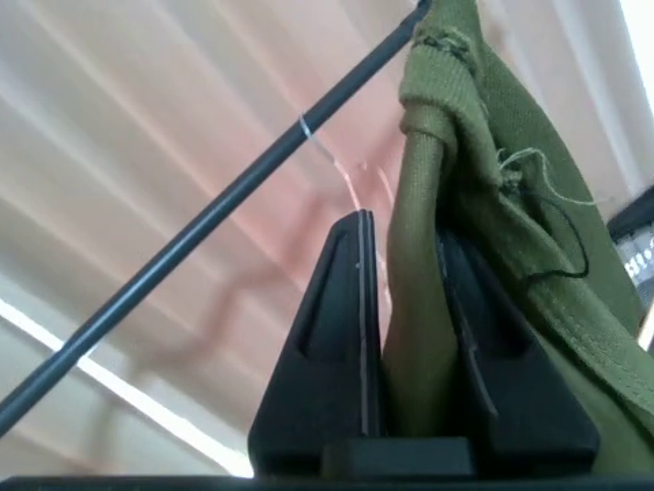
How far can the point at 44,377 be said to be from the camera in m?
0.399

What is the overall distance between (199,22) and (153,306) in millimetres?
380

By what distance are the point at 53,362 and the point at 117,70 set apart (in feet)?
1.151

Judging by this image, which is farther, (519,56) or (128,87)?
(519,56)

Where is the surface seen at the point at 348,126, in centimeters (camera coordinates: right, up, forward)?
(3.5, 19.5, 72.6)

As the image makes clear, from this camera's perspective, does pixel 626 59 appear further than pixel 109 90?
Yes

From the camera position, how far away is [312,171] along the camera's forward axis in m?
0.694

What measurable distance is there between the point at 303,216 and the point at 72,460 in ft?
1.478

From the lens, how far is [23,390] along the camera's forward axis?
0.396m

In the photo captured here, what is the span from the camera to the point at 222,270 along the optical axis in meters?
0.645

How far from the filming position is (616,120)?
1096 millimetres

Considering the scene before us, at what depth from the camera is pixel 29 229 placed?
0.540 metres

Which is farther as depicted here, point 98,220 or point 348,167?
point 348,167

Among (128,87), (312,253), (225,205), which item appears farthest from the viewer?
(312,253)

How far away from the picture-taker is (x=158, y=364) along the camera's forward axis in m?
0.598

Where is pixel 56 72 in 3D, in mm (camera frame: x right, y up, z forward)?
(-306, 196, 529)

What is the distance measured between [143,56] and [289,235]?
0.305m

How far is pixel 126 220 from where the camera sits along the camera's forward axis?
22.92 inches

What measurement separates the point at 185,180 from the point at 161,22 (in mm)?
196

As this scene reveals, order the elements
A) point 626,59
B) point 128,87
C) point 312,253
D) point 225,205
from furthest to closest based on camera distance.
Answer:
point 626,59
point 312,253
point 128,87
point 225,205

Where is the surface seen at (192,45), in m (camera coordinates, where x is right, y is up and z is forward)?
(-0.172, 0.258, 0.588)

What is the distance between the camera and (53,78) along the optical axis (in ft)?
1.734

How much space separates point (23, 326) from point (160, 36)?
1.238 feet
